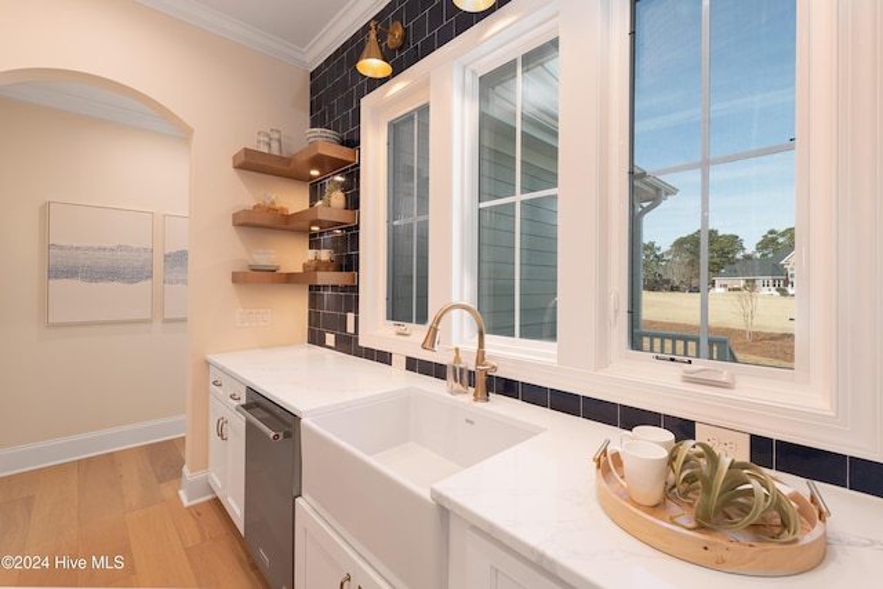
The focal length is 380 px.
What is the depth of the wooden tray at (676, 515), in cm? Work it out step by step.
Opposite edges: (595, 492), (827, 544)
Real span ≈ 37.6 cm
Span in pixels = √((827 - 595)² + (544 - 492)²) = 238 px
Depth = focal length × real span / span in pixels = 380 × 37.6 / 238 = 60.0 cm
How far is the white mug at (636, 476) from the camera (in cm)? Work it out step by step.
Opposite edges: (640, 439), (640, 505)
Real span ≈ 12.2 cm
Span in pixels = 505 - 439 = 66 px
Depth = focal length × real span / span in pixels = 380 × 12.2 / 66 = 70.2 cm
